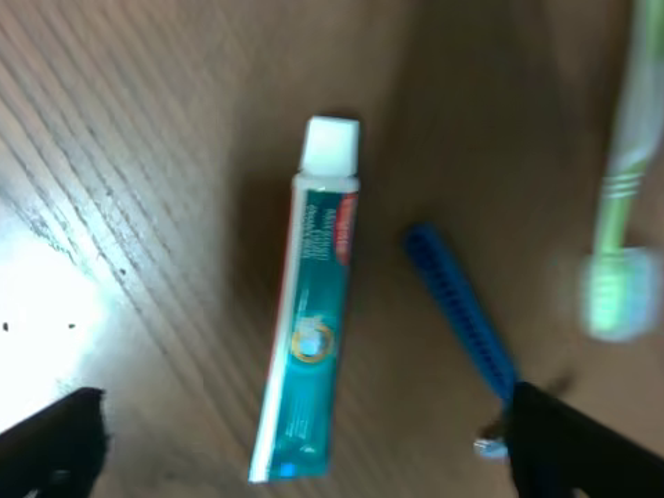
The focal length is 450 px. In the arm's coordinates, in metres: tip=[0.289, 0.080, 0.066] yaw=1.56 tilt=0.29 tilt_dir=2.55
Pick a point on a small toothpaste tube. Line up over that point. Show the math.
Small toothpaste tube: pixel (289, 455)
Spot straight below the gripper: (259, 292)
Gap right in the picture ≈ 0.011 m
Gap up in the picture ≈ -0.068 m
Picture right, in the arm's axes = (cos(yaw), sin(yaw)) = (cos(1.56), sin(1.56)) = (0.011, 1.000)
Picture up, in the arm's axes = (-sin(yaw), cos(yaw)) = (-1.000, 0.011)
Move = gap right * picture right + gap up * picture up = 0.011 * (0.011, 1.000) + (-0.068) * (-1.000, 0.011) = (0.068, 0.010) m
New position = tip + move = (0.289, 0.080) + (0.068, 0.010) = (0.357, 0.090) m
Length of the move = sqrt(0.068^2 + 0.010^2) = 0.069 m
Lined up to begin with (within 0.02 m)? 0.069 >= 0.02, so no
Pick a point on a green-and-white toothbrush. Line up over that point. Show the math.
Green-and-white toothbrush: pixel (621, 275)
Spot straight below the gripper: (259, 292)
Gap right in the picture ≈ 0.147 m
Gap up in the picture ≈ 0.006 m
Picture right, in the arm's axes = (cos(yaw), sin(yaw)) = (cos(1.56), sin(1.56)) = (0.011, 1.000)
Picture up, in the arm's axes = (-sin(yaw), cos(yaw)) = (-1.000, 0.011)
Move = gap right * picture right + gap up * picture up = 0.147 * (0.011, 1.000) + 0.006 * (-1.000, 0.011) = (-0.004, 0.147) m
New position = tip + move = (0.289, 0.080) + (-0.004, 0.147) = (0.285, 0.227) m
Length of the move = sqrt((-0.004)^2 + 0.147^2) = 0.147 m
Lined up to begin with (within 0.02 m)? 0.147 >= 0.02, so no
